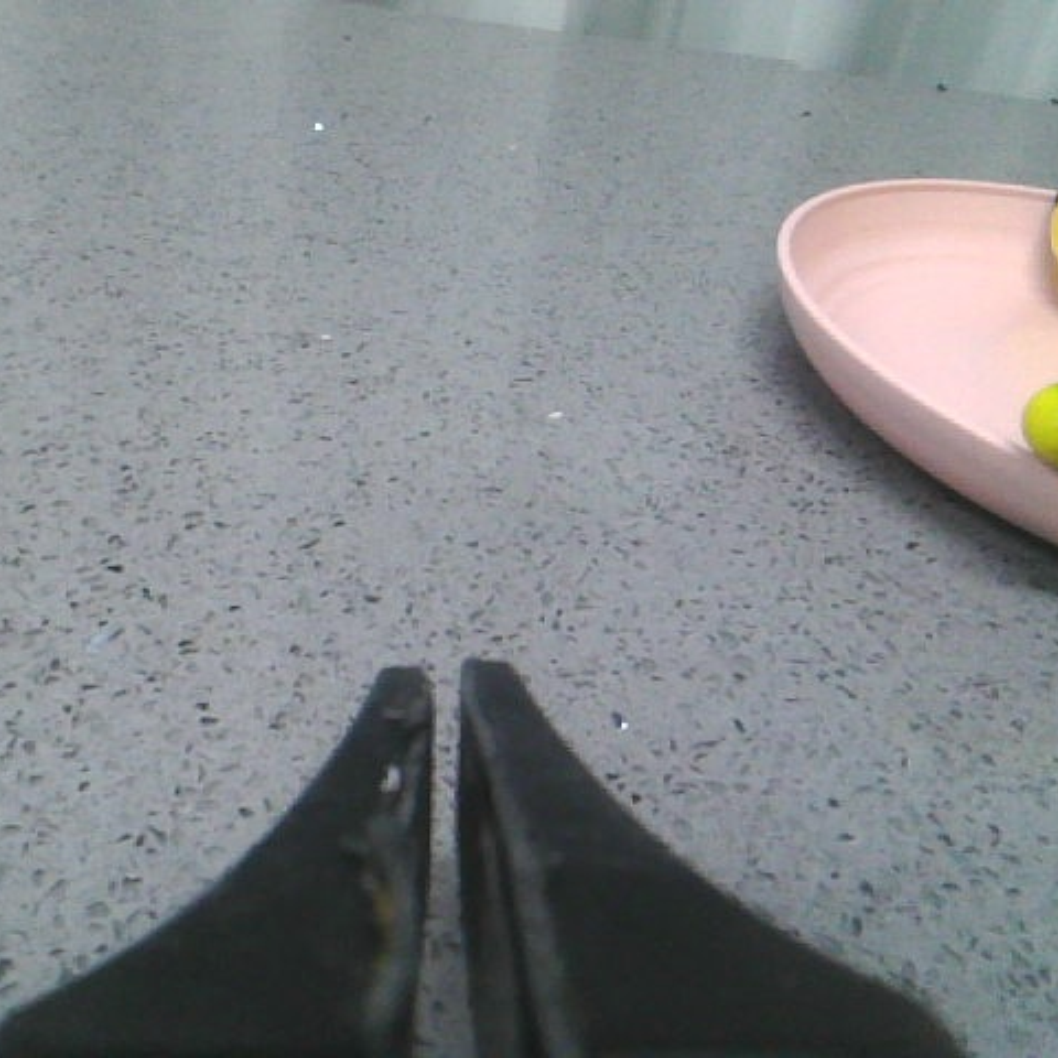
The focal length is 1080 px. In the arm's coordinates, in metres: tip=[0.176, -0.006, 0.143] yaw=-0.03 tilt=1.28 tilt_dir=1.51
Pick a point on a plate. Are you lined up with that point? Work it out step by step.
Plate: pixel (935, 314)
Going straight down, the gripper lands at: (389, 978)
Offset right in the image ≈ 0.151 m
Offset up in the image ≈ 0.215 m
Image right, in the arm's axes = (cos(yaw), sin(yaw)) = (cos(-0.03), sin(-0.03)) = (1.000, -0.030)
Image up, in the arm's axes = (-sin(yaw), cos(yaw)) = (0.030, 1.000)
Move = offset right × image right + offset up × image up = 0.151 × (1.000, -0.030) + 0.215 × (0.030, 1.000) = (0.157, 0.210) m
New position = tip + move = (0.176, -0.006) + (0.157, 0.210) = (0.333, 0.204) m
Length of the move = √(0.157² + 0.210²) = 0.262 m
Lined up (within 0.02 m)? 0.262 ≥ 0.02, so no
